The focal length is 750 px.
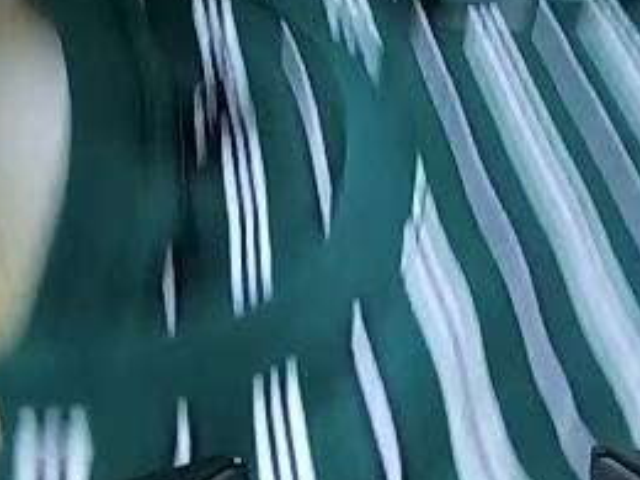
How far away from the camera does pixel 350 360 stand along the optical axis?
174mm

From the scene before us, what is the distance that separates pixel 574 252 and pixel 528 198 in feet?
0.07

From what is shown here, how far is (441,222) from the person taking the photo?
0.20m

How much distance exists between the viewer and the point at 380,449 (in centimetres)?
16.0

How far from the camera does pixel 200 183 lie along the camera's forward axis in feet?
0.70

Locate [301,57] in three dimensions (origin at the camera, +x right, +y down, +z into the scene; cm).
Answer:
(-0.4, -5.3, 24.1)

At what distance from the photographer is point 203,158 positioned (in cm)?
21.9

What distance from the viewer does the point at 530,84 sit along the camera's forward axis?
0.24 m

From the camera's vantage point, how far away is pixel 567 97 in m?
0.23

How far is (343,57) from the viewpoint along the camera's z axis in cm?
24.0

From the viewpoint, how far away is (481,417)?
0.17 meters

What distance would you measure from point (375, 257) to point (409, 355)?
0.03 metres

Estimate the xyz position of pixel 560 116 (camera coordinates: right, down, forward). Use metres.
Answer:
(0.073, -0.037, 0.228)

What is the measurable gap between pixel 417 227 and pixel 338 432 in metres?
0.06

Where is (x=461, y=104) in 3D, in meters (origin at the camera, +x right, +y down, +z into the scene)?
(0.042, -0.040, 0.229)
